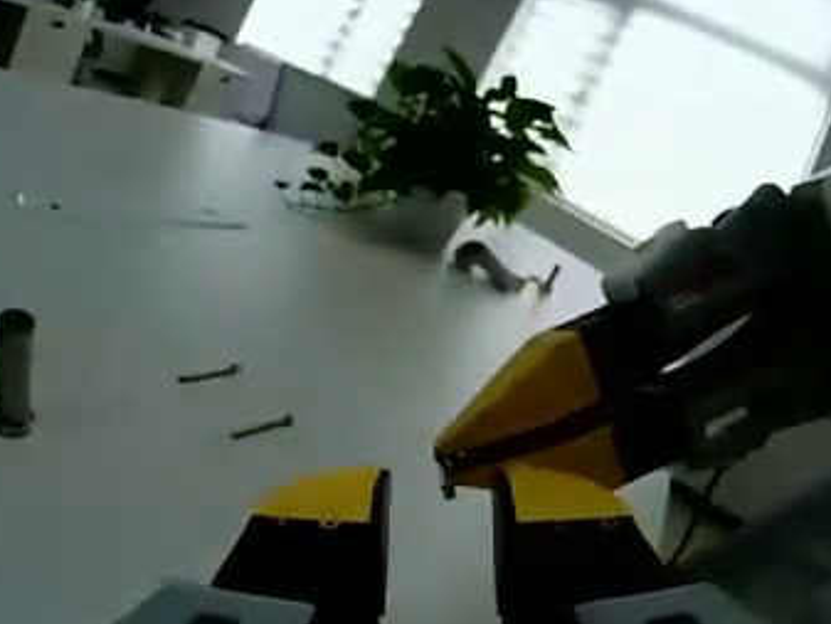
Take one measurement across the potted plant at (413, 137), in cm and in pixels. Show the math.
Physical span ≈ 39.4 cm
Endpoints: (349, 103), (530, 199)
Span in the image = sqrt((530 - 349)^2 + (199 - 103)^2) = 205 px
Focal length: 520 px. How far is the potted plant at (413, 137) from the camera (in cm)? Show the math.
Depth = focal length * physical span / span in the image = 520 * 39.4 / 205 = 99.9 cm
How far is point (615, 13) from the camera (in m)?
2.461
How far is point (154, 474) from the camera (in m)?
0.224
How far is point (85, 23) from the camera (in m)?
2.130
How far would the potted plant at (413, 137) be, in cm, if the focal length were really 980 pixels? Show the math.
Depth = focal length * physical span / span in the image = 980 * 39.4 / 205 = 188.4 cm
